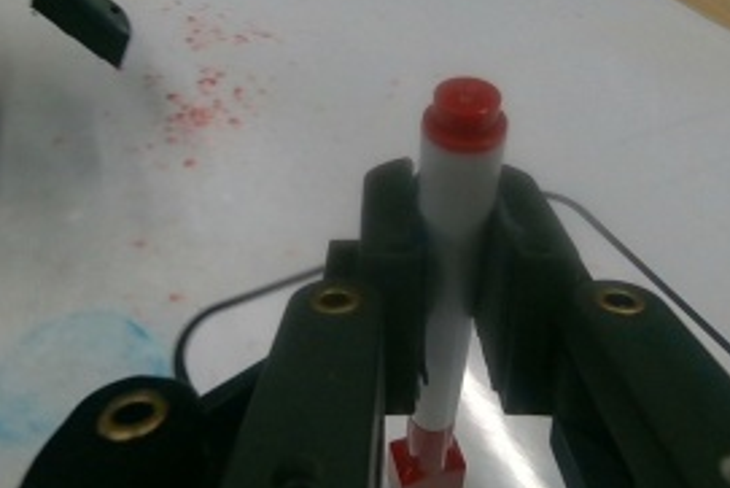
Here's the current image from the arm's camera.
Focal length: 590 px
Tell which is farther away: the red cap near x=464, y=119 or the blue scribbled circle.
the blue scribbled circle

Any idea how far the red cap near x=464, y=119 is from the blue scribbled circle near x=92, y=349?
15.4 cm

Looking at the picture, what's the actual width of the red cap near x=464, y=119?
1.0 cm

